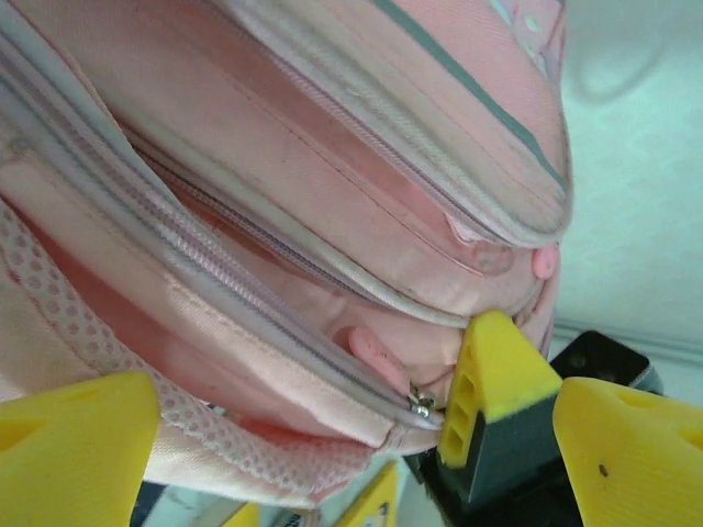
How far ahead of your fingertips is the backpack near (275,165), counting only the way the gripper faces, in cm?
5.4 centimetres.

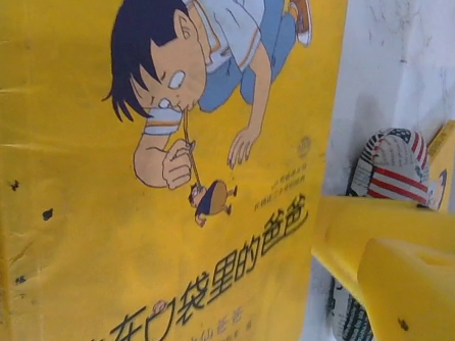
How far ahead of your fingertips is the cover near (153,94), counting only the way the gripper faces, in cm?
2.9 centimetres.

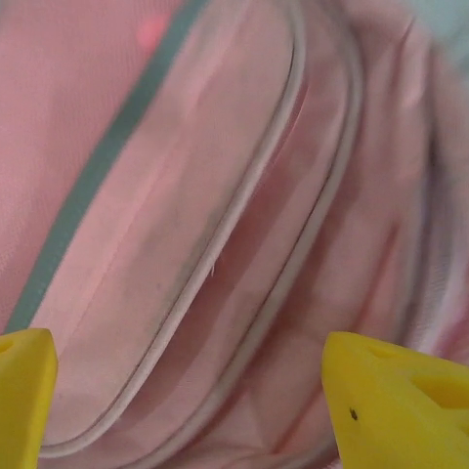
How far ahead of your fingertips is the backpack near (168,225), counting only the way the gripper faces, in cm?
5.8 centimetres.

